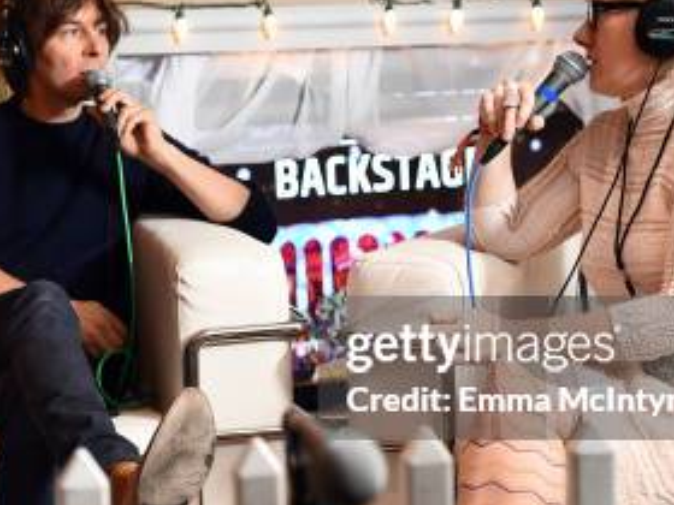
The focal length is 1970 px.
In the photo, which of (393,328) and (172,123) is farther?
(172,123)

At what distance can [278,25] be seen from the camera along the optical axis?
4126 millimetres

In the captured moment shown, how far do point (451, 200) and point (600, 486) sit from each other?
247 cm

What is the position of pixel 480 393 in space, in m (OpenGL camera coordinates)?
(0.20, -0.19, -2.74)

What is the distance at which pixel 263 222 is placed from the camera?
345 cm

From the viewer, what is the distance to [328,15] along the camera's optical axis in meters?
4.16

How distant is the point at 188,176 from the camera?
3321 mm

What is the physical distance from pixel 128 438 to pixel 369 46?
1496 millimetres

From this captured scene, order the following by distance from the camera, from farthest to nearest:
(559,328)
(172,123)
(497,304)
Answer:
1. (172,123)
2. (497,304)
3. (559,328)

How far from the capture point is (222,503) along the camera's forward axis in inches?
126

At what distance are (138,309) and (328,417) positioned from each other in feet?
1.93

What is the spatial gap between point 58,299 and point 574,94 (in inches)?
68.3

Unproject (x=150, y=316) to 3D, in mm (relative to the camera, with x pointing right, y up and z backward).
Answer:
(-310, -107, -3272)

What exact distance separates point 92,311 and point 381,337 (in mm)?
495

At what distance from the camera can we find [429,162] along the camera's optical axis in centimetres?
427

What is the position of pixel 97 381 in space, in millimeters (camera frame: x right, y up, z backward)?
(-394, -213, -3233)

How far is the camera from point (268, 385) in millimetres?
3151

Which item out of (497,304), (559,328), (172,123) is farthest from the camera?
(172,123)

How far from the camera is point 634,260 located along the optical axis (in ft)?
9.37

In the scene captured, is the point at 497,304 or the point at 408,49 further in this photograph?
the point at 408,49

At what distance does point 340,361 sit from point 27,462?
1241 mm

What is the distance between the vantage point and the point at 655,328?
106 inches
